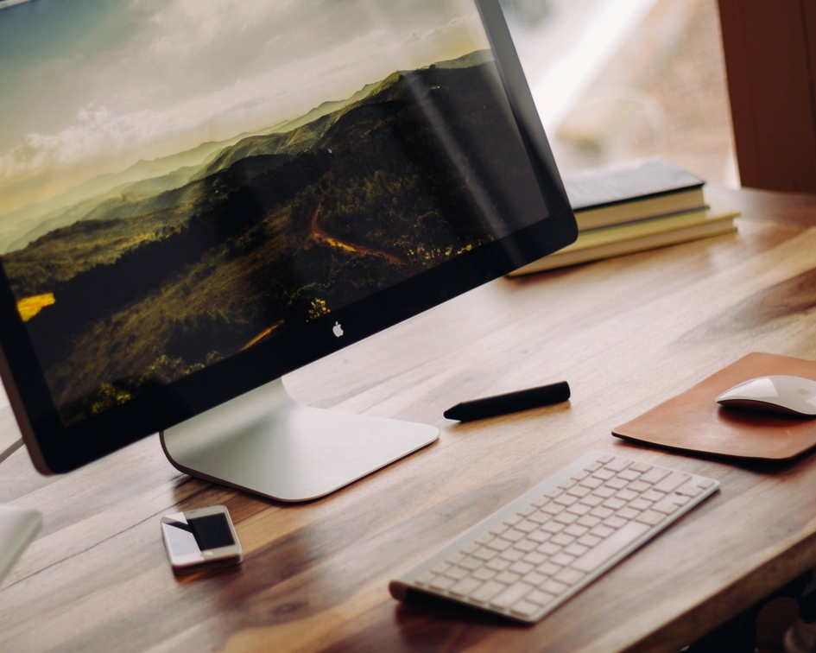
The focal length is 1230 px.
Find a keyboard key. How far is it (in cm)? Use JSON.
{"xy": [610, 547], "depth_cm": 87.8}
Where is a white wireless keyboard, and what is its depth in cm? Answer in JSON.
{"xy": [558, 536], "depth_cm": 89.7}
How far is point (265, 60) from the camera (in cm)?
104.9
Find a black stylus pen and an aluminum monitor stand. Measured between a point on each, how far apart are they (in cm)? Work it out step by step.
Black stylus pen: at (509, 402), depth ≈ 114.2 cm
Aluminum monitor stand: at (287, 444), depth ≈ 111.5 cm
Gap in the image plane ≈ 20.7 cm
Depth gap = 114.2 − 111.5 = 2.7 cm
Straight-line distance = √(gap in the image plane² + depth gap²) = √(20.7² + 2.7²) = 20.9 cm
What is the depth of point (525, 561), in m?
0.879
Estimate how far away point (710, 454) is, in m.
0.985
